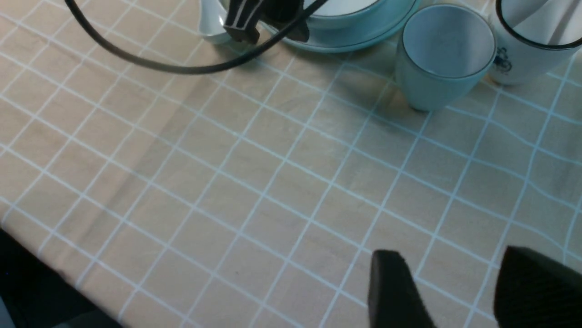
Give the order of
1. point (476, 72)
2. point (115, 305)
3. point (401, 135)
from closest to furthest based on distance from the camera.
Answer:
point (476, 72) → point (115, 305) → point (401, 135)

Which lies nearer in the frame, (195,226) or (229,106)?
(195,226)

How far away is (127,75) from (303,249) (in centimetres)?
25.0

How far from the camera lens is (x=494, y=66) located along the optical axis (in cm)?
36.2

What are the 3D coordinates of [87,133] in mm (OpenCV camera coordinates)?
(-201, -36, 395)

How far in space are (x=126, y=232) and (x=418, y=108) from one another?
11.11 inches

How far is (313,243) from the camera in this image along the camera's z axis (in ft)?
1.134

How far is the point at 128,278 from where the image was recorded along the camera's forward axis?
343mm

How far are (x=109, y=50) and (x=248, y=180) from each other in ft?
0.671

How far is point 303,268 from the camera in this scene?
33.9 cm

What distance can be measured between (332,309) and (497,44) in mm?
252

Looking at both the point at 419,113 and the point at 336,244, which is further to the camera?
the point at 419,113

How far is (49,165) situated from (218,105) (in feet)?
0.542

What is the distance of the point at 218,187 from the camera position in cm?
36.8

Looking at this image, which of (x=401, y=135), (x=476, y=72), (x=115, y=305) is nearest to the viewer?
(x=476, y=72)

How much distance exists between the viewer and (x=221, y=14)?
1.327 ft

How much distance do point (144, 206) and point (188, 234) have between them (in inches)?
1.93

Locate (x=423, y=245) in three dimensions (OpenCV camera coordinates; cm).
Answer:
(10.2, 6.1, 34.0)

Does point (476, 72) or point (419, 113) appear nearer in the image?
point (476, 72)

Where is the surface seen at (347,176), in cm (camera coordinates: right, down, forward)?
(4.2, 0.4, 36.6)

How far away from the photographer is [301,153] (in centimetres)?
37.6

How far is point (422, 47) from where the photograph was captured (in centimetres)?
35.3

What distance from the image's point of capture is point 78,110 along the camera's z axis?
0.405 m
